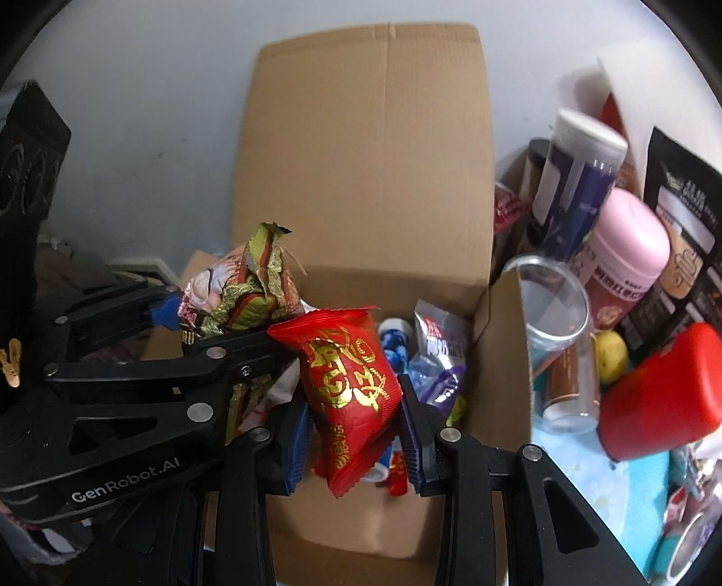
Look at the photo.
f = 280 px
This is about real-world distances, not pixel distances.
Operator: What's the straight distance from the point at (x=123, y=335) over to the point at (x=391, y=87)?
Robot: 9.9 inches.
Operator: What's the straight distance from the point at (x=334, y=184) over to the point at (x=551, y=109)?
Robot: 9.7 inches.
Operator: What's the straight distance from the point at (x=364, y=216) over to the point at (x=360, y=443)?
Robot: 6.5 inches.
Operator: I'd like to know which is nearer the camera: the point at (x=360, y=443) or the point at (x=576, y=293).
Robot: The point at (x=360, y=443).
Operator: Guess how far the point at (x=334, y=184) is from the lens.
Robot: 8.1 inches.
